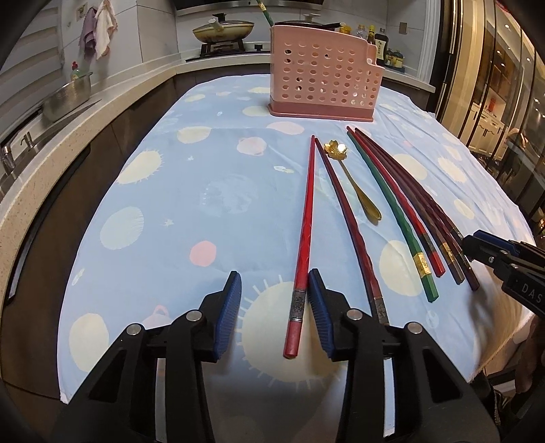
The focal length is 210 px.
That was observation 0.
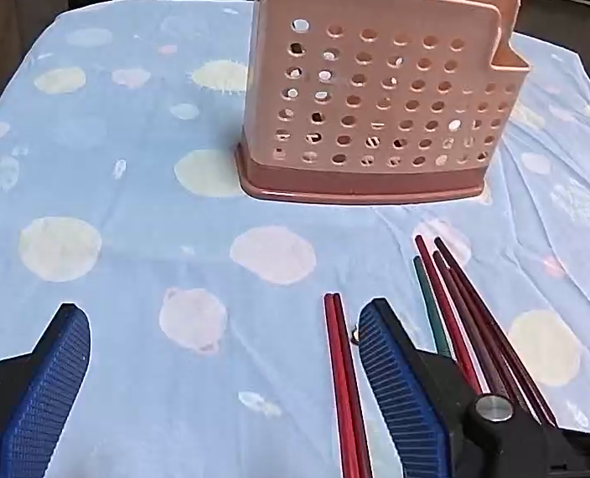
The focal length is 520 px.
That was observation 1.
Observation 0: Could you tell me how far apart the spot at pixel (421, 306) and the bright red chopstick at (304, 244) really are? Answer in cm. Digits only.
9.8

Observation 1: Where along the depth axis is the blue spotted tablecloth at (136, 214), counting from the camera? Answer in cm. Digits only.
30.4

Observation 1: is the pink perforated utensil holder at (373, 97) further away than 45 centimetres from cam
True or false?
false

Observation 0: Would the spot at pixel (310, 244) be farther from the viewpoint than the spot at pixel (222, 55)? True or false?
false

